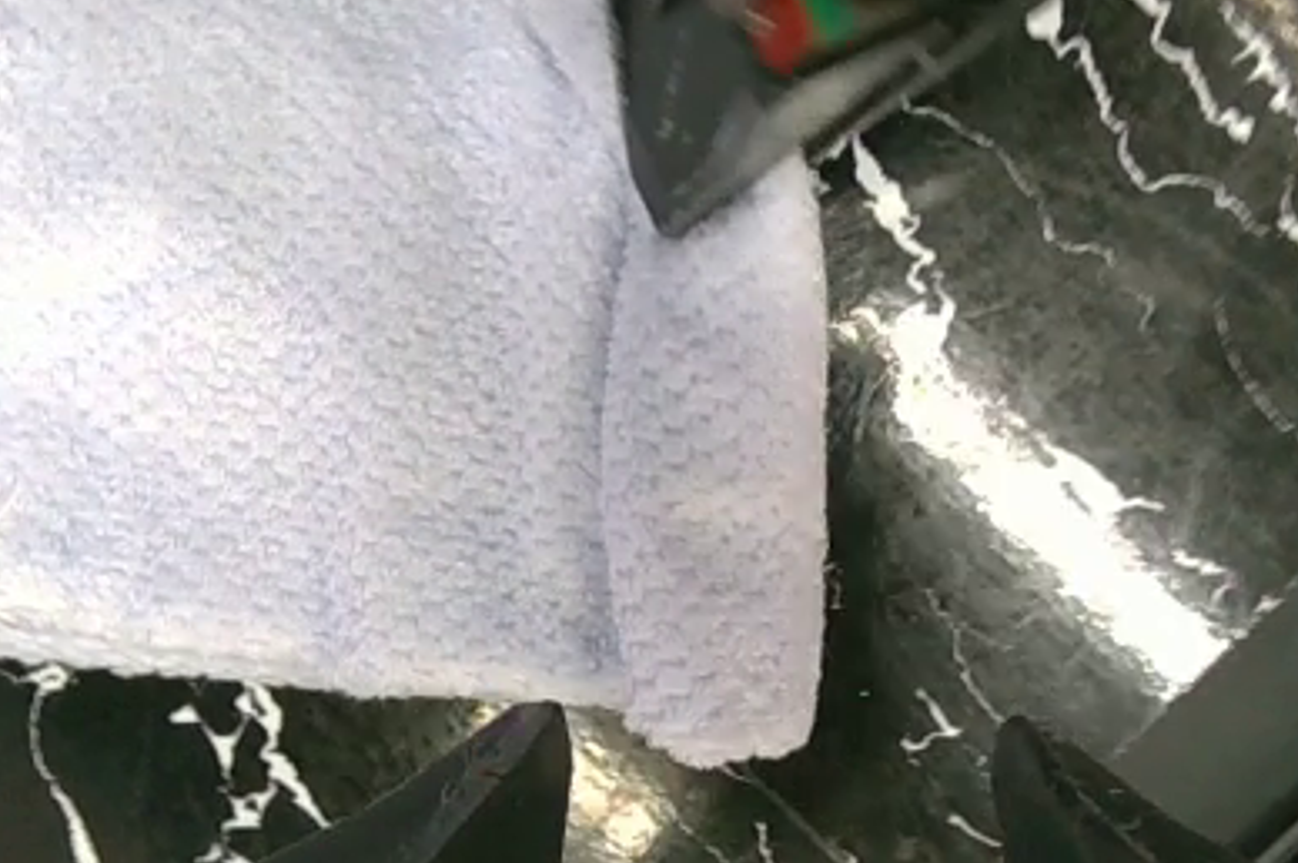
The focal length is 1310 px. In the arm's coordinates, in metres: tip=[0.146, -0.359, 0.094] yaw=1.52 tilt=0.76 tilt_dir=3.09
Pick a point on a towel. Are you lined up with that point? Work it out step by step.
Towel: pixel (209, 309)
Going straight down, the gripper lands at: (785, 676)
Error right in the image ≈ -0.095 m
Error up in the image ≈ 0.057 m
Image right, in the arm's axes = (cos(yaw), sin(yaw)) = (cos(1.52), sin(1.52)) = (0.051, 0.999)
Image up, in the arm's axes = (-sin(yaw), cos(yaw)) = (-0.999, 0.051)
Move = error right × image right + error up × image up = -0.095 × (0.051, 0.999) + 0.057 × (-0.999, 0.051) = (-0.062, -0.092) m
New position = tip + move = (0.146, -0.359) + (-0.062, -0.092) = (0.084, -0.451) m
Length of the move = √((-0.062)² + (-0.092)²) = 0.111 m
Lined up (within 0.02 m)? 0.111 ≥ 0.02, so no
